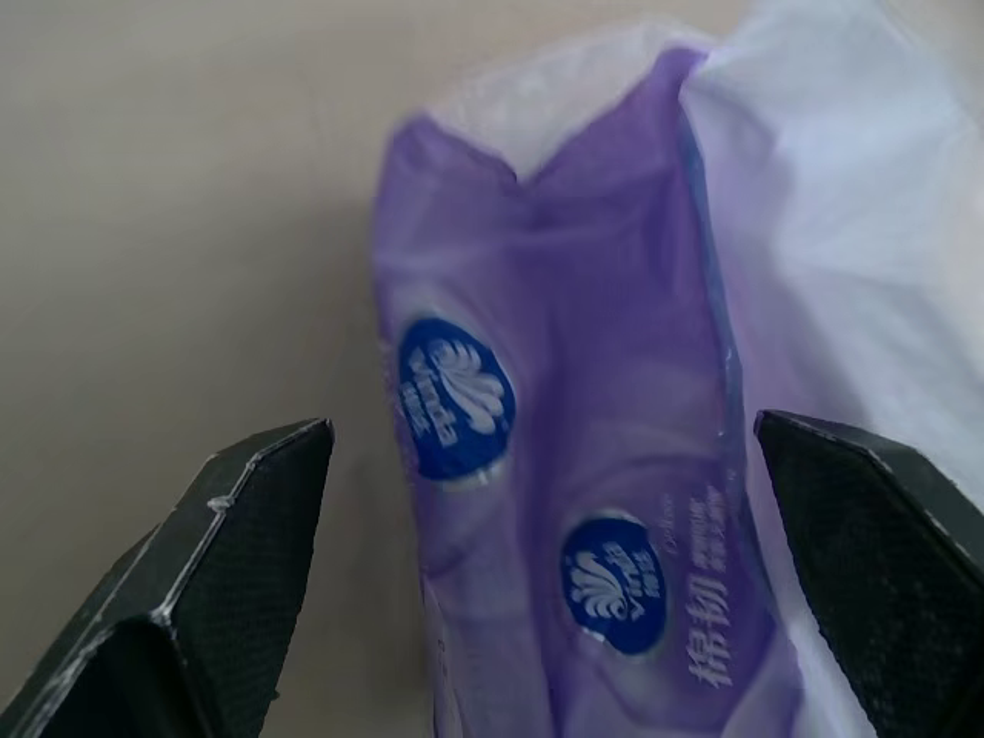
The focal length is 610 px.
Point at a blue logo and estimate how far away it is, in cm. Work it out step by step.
Location: (455, 392)
Opposite edges: (436, 318), (477, 473)
Span in the image = √((477 - 436)² + (473 - 318)²) = 160 px
Actual span ≈ 2.5 cm
Distance from the camera = focal length × actual span / span in the image = 610 × 2.5 / 160 = 9.5 cm
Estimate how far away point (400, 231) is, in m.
0.10
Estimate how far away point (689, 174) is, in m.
0.10
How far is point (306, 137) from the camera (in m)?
0.14
